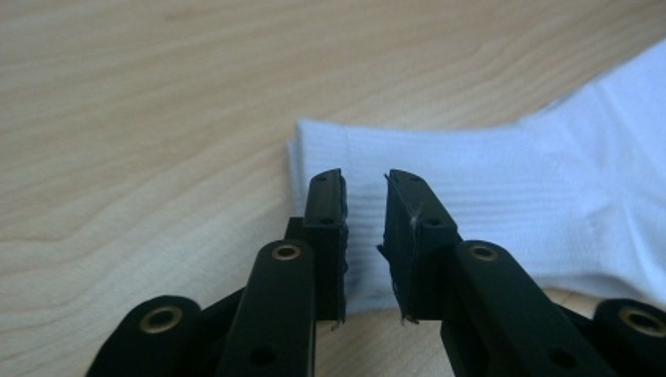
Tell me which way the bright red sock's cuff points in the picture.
The sock is white rather than red, and its cuff points to the left.
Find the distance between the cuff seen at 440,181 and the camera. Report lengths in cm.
14.2 cm
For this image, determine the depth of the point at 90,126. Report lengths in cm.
15.2 cm
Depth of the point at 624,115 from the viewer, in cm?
16.9 cm
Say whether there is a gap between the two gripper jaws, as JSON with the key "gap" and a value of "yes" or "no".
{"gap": "yes"}
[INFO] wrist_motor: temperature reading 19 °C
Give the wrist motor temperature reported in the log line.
19 °C
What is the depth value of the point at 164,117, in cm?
15.7 cm
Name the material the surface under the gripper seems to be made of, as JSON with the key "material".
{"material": "wood"}
